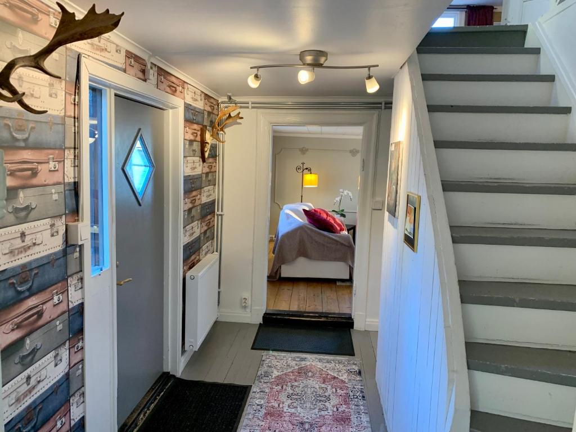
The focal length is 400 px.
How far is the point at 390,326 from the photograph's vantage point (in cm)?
255

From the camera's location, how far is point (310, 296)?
185 inches

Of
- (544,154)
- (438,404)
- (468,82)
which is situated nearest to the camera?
(438,404)

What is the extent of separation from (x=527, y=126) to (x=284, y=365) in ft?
7.90

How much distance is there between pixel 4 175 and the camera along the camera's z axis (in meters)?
1.24

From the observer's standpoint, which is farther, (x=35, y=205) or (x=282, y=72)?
(x=282, y=72)

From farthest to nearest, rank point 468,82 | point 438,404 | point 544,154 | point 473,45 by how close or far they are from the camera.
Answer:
point 473,45
point 468,82
point 544,154
point 438,404

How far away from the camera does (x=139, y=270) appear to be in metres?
2.50

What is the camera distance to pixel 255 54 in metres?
2.23

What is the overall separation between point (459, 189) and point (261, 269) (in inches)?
97.9

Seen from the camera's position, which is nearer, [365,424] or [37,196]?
[37,196]

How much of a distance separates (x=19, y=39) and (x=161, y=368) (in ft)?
7.72

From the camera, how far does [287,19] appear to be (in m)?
1.67

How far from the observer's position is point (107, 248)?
2033mm

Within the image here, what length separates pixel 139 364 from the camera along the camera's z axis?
2.57 metres

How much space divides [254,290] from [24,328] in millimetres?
2736

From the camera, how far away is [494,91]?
2439 millimetres

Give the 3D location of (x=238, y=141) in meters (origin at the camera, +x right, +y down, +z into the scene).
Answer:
(-0.48, -0.73, 3.91)

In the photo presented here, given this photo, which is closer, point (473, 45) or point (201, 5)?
point (201, 5)

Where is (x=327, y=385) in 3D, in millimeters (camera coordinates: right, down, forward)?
(289, 1256, 2973)

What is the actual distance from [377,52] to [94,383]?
7.17ft

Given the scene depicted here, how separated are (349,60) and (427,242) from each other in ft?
4.03

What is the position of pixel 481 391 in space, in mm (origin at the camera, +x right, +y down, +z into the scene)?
(674, 611, 1399)
